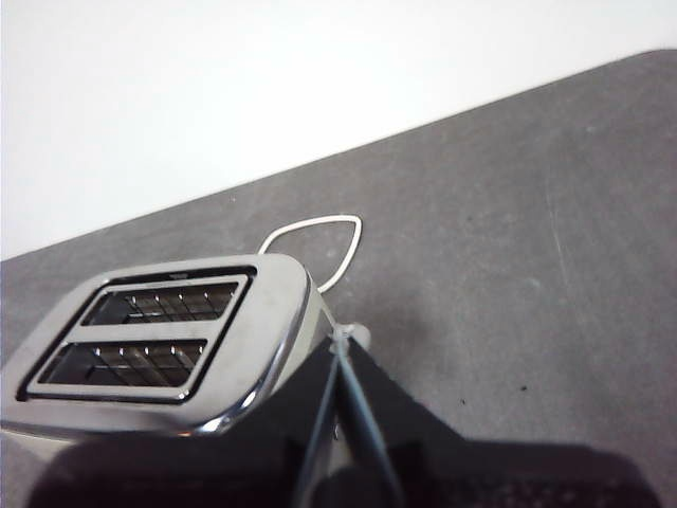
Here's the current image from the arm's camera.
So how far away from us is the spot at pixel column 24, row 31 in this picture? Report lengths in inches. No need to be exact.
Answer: 27 in
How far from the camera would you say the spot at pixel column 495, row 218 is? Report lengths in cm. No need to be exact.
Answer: 57 cm
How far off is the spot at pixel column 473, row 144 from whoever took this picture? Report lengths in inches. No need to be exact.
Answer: 28 in
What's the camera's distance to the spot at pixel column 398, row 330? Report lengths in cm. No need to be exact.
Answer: 50 cm
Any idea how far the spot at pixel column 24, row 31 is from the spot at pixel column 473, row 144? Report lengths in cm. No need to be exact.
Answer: 67 cm
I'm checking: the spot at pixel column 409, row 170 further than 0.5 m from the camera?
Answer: yes
